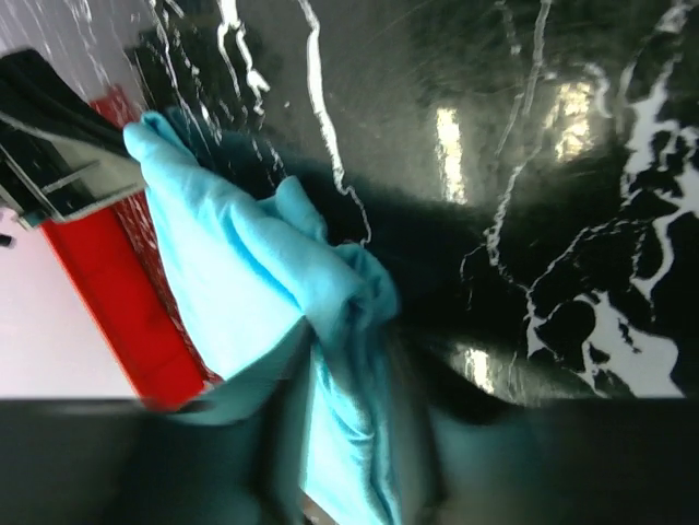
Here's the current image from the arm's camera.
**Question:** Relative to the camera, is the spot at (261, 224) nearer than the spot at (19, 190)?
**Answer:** Yes.

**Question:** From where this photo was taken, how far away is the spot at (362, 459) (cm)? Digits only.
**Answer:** 16.1

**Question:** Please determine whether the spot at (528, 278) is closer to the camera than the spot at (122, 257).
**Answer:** Yes.

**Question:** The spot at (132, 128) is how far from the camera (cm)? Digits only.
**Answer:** 24.0

